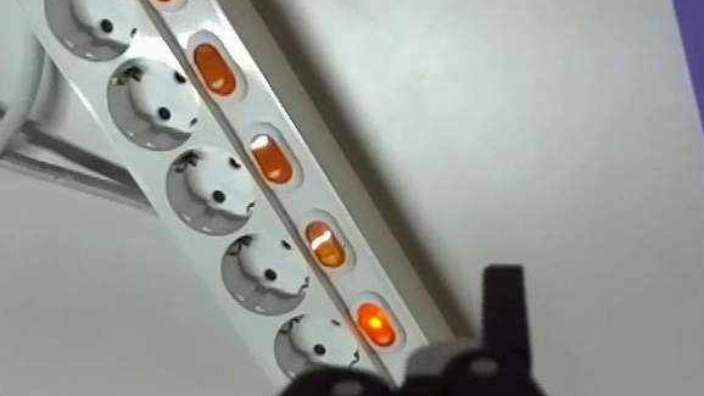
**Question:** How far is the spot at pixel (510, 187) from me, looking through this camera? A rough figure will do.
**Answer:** 39 centimetres.

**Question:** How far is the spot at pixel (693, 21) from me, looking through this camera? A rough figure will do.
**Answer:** 34 centimetres.

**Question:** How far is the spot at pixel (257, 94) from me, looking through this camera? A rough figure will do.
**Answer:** 37 centimetres.

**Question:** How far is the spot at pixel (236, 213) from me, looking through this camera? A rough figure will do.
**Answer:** 41 centimetres.

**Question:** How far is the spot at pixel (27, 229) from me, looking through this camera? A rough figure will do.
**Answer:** 47 centimetres.

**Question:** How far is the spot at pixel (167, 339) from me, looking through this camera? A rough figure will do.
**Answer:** 47 centimetres.

